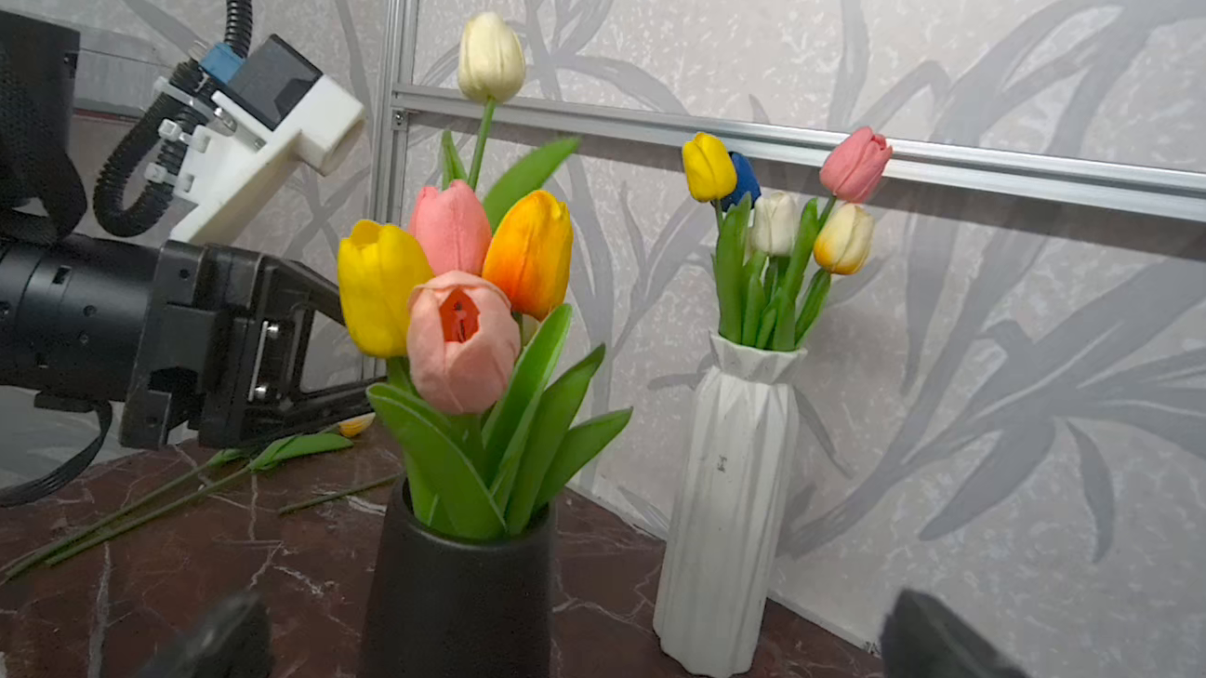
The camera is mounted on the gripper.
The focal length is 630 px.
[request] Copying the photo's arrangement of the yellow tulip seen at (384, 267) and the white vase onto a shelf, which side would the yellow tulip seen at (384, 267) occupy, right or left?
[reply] left
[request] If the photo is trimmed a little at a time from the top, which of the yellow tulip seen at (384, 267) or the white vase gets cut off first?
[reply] the yellow tulip
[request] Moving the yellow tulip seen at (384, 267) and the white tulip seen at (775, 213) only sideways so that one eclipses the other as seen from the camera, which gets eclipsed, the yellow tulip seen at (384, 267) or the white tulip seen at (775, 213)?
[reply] the white tulip
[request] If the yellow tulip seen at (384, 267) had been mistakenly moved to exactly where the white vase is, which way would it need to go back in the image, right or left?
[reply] left
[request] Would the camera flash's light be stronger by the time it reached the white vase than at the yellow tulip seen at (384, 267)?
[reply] no
